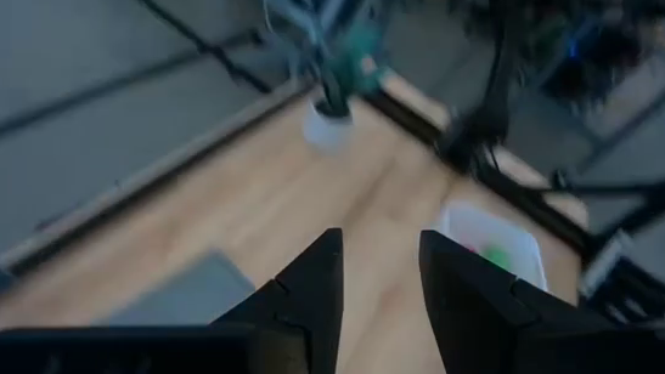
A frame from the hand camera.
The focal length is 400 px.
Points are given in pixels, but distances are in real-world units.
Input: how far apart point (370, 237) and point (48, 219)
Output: It comes to 128cm.
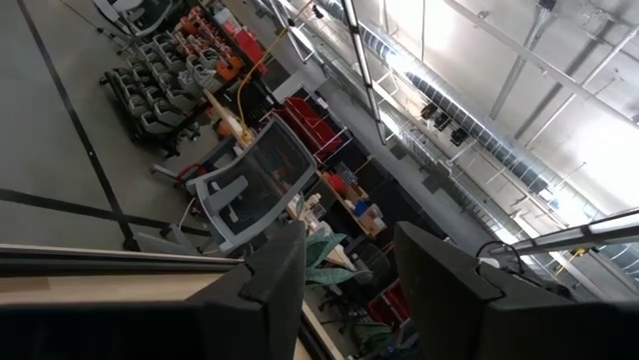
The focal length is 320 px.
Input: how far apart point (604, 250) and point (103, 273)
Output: It comes to 352cm.
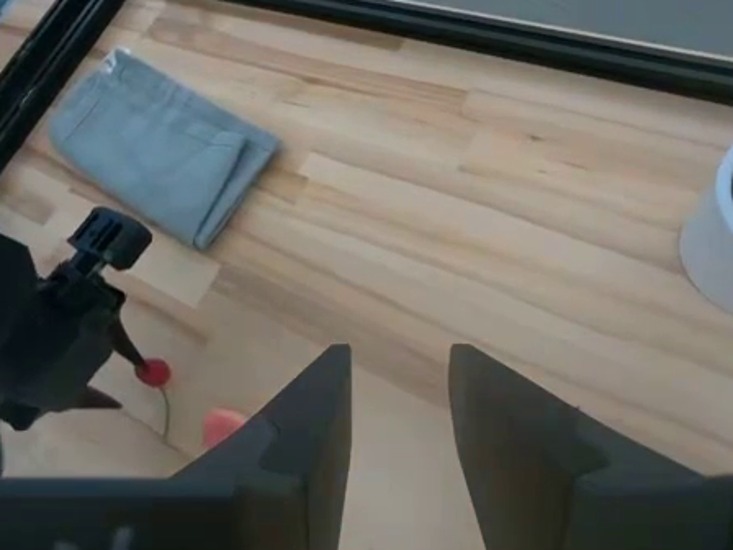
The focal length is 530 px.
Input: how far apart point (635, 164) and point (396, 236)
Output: It comes to 17cm.
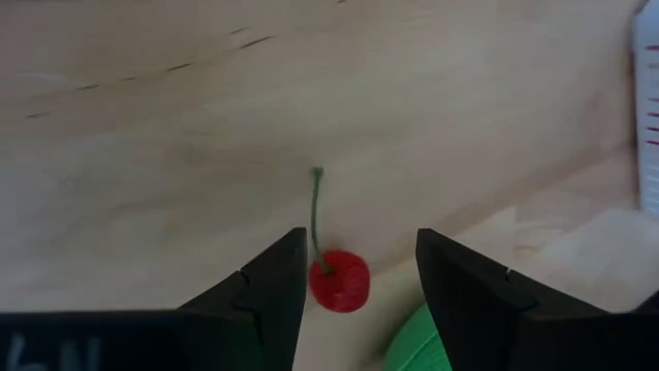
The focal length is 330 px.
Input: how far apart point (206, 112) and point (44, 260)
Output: It comes to 6cm.
